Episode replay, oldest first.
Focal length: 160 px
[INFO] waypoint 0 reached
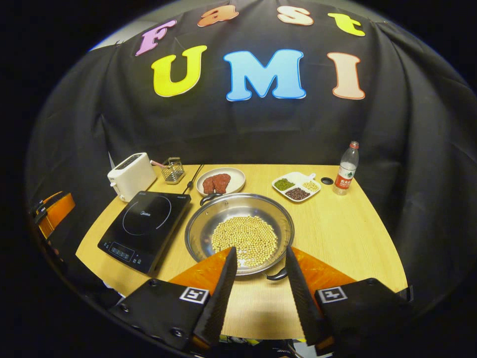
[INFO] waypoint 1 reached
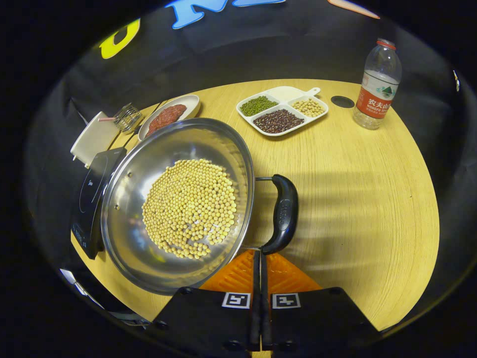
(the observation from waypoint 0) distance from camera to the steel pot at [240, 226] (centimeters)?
Roughly 44.9 cm.
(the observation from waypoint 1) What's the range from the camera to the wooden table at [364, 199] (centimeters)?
Around 15.7 cm.
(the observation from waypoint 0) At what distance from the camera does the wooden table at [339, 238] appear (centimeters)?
Approximately 34.2 cm.
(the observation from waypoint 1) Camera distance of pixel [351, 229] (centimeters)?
Close to 14.7 cm.
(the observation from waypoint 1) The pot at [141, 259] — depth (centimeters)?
I'd estimate 18.7 cm.
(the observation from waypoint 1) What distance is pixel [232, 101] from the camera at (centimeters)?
Approximately 36.4 cm.
